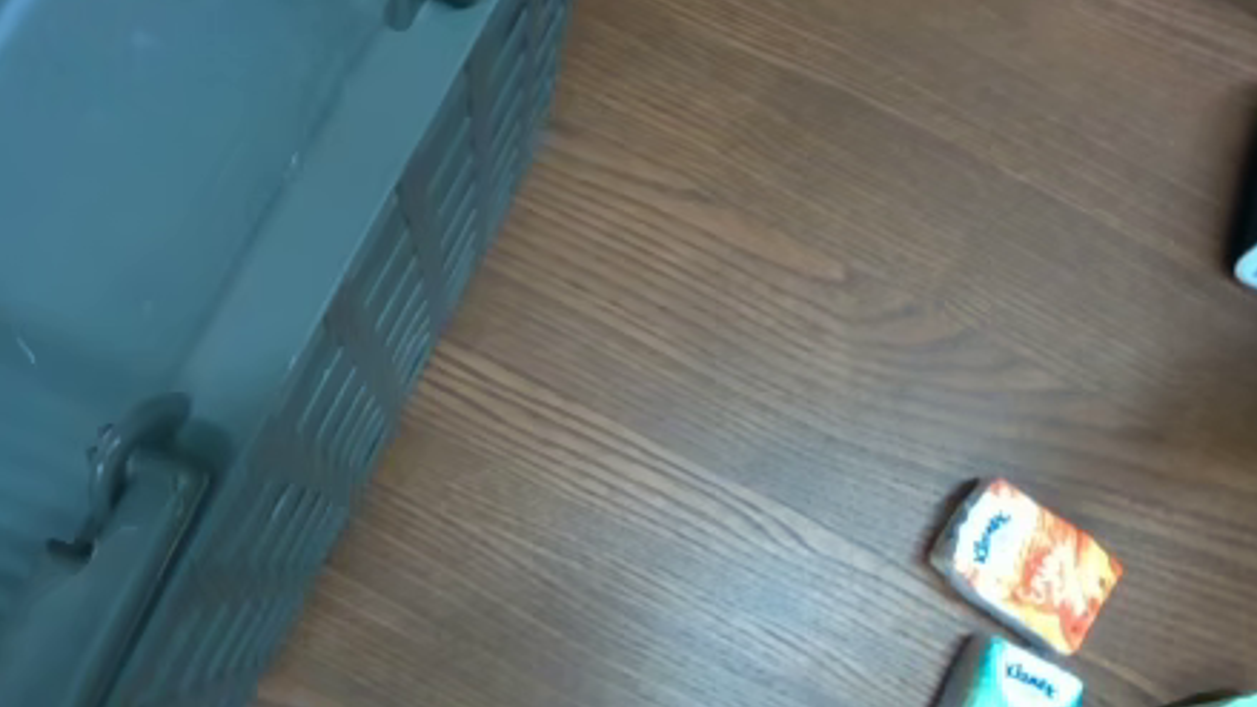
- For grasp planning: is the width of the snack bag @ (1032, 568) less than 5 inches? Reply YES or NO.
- YES.
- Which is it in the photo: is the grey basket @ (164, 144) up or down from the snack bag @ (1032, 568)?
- Up.
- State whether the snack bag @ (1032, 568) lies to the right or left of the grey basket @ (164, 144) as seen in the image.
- Right.
